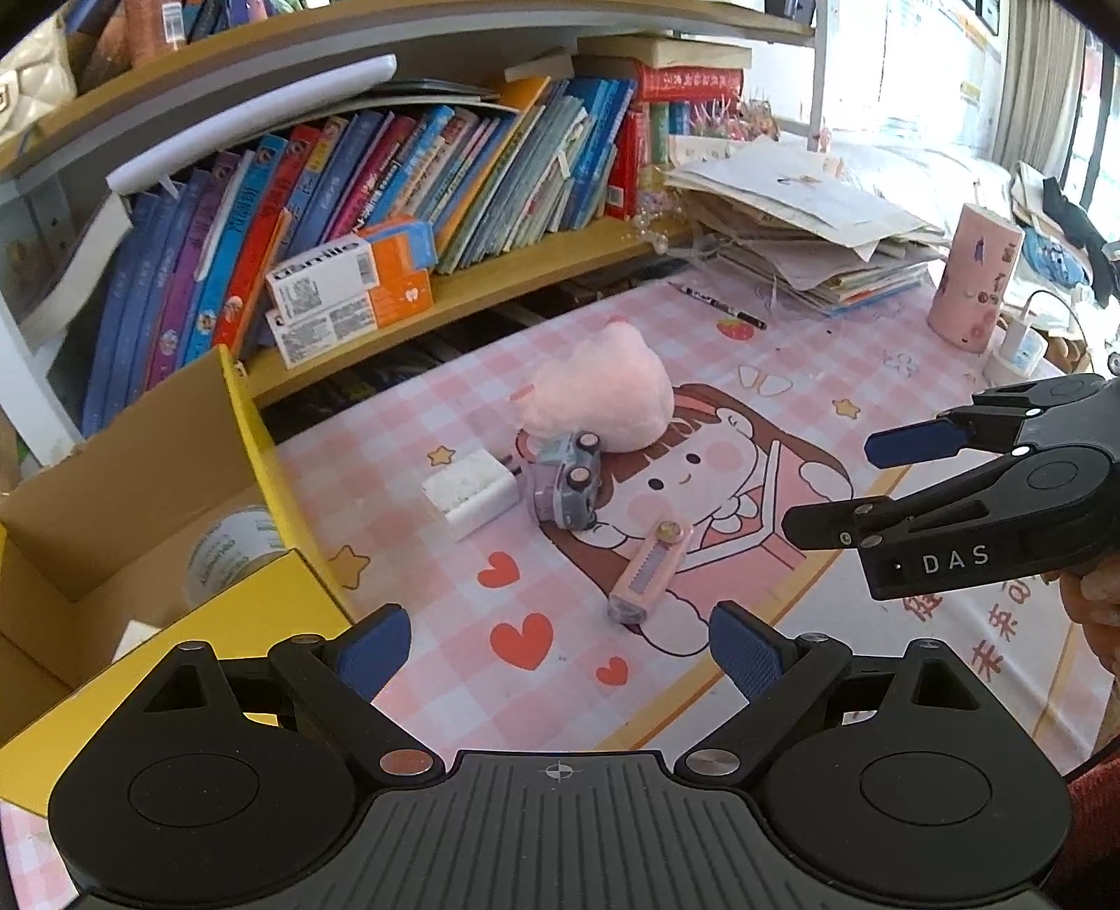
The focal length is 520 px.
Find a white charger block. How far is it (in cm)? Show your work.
Location: (469, 493)
Edge pixels: (438, 512), (508, 468)
Apparent size = √((508 − 438)² + (512 − 468)²) = 83 px
True size ≈ 5.1 cm
Distance from the camera = focal length × true size ÷ apparent size = 520 × 5.1 ÷ 83 = 32.0 cm
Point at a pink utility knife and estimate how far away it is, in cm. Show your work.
Location: (650, 571)
Edge pixels: (631, 558), (669, 582)
Apparent size = √((669 − 631)² + (582 − 558)²) = 45 px
True size ≈ 2.5 cm
Distance from the camera = focal length × true size ÷ apparent size = 520 × 2.5 ÷ 45 = 28.9 cm
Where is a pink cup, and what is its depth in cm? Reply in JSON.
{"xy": [973, 287], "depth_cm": 40.9}
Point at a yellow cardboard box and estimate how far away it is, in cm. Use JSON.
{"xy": [258, 448], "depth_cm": 22.3}
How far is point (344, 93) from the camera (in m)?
0.26
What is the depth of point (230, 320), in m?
0.38
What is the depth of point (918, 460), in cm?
20.7
